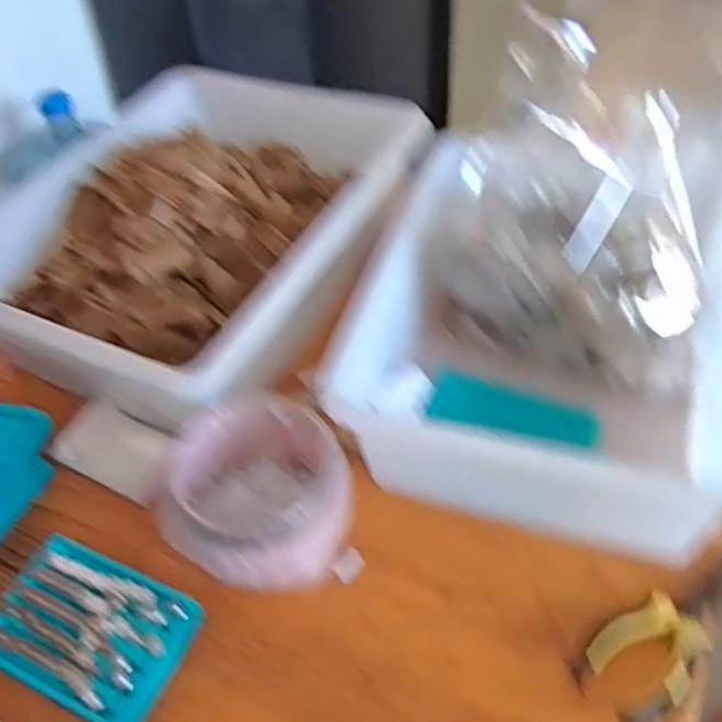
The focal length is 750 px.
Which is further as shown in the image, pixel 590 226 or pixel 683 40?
pixel 683 40

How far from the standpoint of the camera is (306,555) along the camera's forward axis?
0.525 m

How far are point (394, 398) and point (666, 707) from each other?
0.271 metres

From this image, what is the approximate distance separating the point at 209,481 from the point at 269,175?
0.351 meters

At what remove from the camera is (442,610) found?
51.8cm

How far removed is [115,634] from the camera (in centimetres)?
49.7

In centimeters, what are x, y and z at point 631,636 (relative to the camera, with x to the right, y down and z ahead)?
(17.2, 17.5, 49.4)

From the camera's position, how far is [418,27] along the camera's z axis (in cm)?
149.2

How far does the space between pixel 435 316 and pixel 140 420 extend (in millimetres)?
278

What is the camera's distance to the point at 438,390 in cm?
63.2

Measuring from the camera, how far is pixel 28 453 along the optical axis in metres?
0.603

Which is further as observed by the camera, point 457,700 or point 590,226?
point 590,226

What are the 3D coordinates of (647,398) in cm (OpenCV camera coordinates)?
(23.0, 3.0, 62.2)

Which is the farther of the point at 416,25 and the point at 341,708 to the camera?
the point at 416,25

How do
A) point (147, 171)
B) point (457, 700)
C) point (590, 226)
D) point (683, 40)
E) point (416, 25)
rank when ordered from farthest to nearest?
point (683, 40), point (416, 25), point (147, 171), point (590, 226), point (457, 700)

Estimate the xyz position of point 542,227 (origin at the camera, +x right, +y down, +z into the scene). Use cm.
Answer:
(14.3, -10.6, 59.9)

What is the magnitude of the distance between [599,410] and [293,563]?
0.938ft

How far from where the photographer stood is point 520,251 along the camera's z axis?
1.987 ft

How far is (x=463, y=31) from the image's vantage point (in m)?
1.475

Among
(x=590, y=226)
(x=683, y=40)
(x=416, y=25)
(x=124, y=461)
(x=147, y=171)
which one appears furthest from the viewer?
(x=683, y=40)

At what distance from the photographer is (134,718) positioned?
477 mm

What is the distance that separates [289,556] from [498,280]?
0.277m

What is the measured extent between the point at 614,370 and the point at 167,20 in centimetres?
118.9
